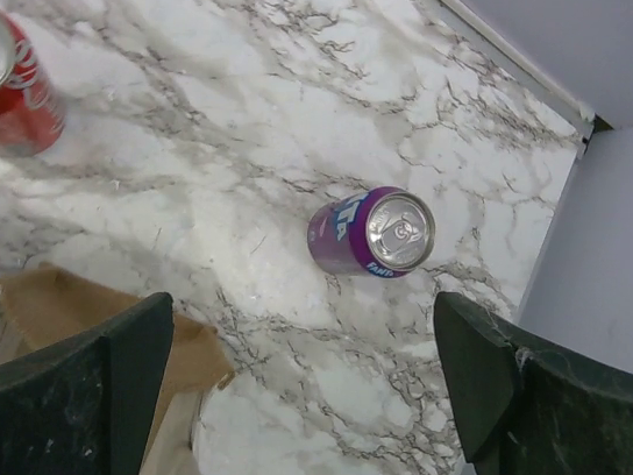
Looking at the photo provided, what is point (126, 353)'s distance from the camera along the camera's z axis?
11.2 centimetres

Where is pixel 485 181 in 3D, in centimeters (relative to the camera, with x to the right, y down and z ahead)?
(17.7, -5.9, 47.6)

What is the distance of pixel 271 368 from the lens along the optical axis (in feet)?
1.286

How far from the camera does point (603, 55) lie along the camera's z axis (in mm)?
467

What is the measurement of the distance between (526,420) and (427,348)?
0.374m

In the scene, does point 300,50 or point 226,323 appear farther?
point 300,50

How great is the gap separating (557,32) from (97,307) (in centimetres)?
50.2

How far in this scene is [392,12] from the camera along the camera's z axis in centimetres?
44.7

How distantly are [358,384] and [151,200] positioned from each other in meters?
0.242

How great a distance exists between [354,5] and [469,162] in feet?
0.627

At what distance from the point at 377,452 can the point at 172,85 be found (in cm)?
37.0

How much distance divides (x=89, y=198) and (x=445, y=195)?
322 millimetres

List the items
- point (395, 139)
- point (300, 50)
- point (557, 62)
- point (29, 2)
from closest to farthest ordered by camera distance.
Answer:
point (29, 2)
point (300, 50)
point (395, 139)
point (557, 62)

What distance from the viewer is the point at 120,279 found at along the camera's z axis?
356 millimetres

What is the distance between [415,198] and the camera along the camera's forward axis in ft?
1.037

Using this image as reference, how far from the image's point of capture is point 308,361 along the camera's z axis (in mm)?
403

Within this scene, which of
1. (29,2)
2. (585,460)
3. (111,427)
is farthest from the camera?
(29,2)

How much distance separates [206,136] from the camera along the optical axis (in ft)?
1.254

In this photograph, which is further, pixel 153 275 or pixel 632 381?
pixel 153 275

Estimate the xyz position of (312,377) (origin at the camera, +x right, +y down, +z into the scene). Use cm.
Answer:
(-0.4, 12.4, 40.4)

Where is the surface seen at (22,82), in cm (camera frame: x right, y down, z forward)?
(-15.8, -8.3, 24.7)

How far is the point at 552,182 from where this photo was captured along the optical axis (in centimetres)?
50.7

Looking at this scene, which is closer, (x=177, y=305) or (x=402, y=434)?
(x=177, y=305)
